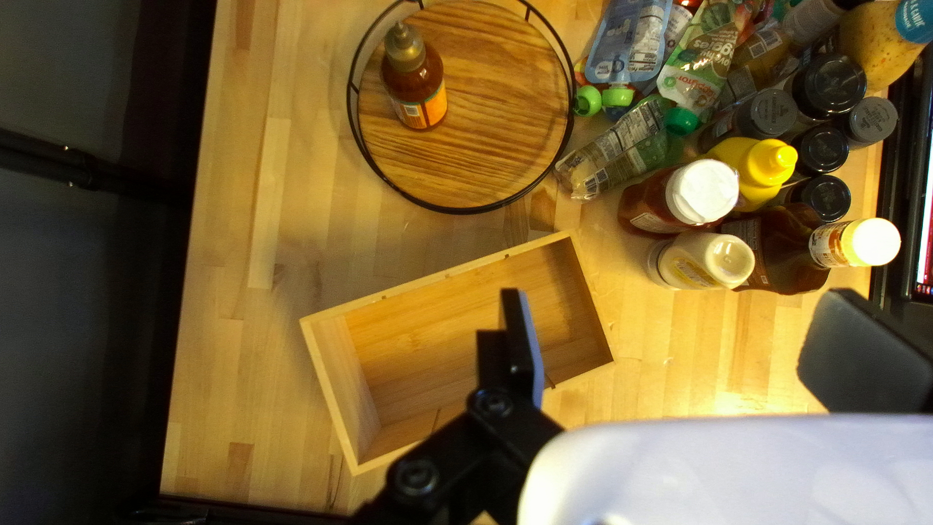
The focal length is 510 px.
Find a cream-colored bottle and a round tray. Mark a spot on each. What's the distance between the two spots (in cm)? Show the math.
Cream-colored bottle: pixel (704, 261), depth ~ 43.4 cm
Round tray: pixel (464, 166), depth ~ 55.1 cm
Difference across the image ~ 22.9 cm
Depth difference = 55.1 - 43.4 = 11.7 cm
Straight-line distance = sqrt(difference across the image**2 + depth difference**2) = sqrt(22.9**2 + 11.7**2) = 25.7 cm
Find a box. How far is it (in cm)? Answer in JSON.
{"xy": [393, 340], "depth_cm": 56.2}
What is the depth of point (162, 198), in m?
0.754
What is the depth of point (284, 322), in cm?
57.7
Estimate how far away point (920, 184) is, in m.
0.549
